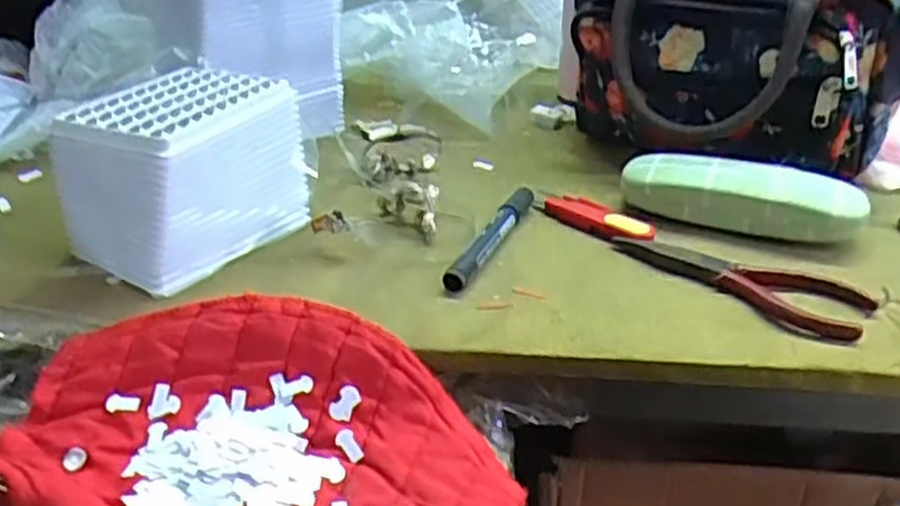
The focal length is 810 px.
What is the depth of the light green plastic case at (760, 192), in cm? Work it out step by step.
Edge pixels: (620, 178), (870, 214)
Real size parallel to the image plane: about 17.2 cm
Size in pixels = sqrt((870 - 620)^2 + (214 - 178)^2) = 253 px
Distance = focal length * real size / size in pixels = 810 * 17.2 / 253 = 55.1 cm
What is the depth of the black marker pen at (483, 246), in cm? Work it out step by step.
Edge pixels: (532, 190), (446, 291)
Real size parallel to the image plane: about 8.8 cm
Size in pixels = sqrt((532 - 446)^2 + (291 - 190)^2) = 133 px
Distance = focal length * real size / size in pixels = 810 * 8.8 / 133 = 53.6 cm
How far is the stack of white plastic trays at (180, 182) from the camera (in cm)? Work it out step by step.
Edge pixels: (54, 180), (307, 180)
Real size parallel to the image plane: about 16.5 cm
Size in pixels = 307 - 54 = 253 px
Distance = focal length * real size / size in pixels = 810 * 16.5 / 253 = 52.8 cm
